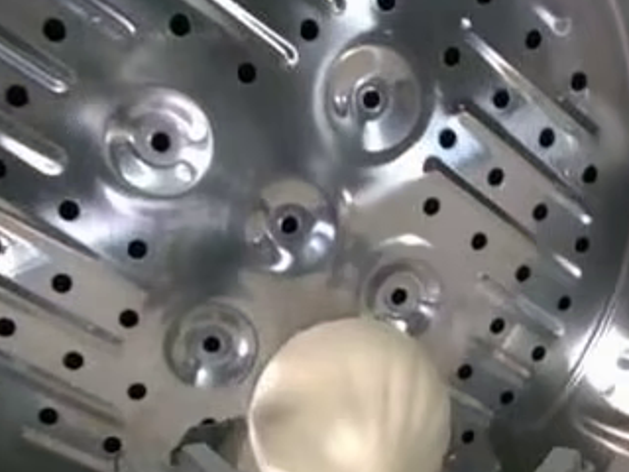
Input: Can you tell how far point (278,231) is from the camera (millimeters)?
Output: 223 millimeters
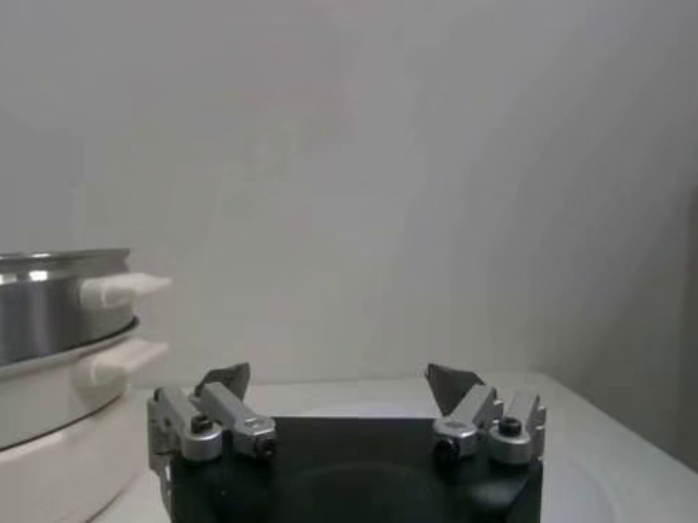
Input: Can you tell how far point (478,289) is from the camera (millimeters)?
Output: 717 millimeters
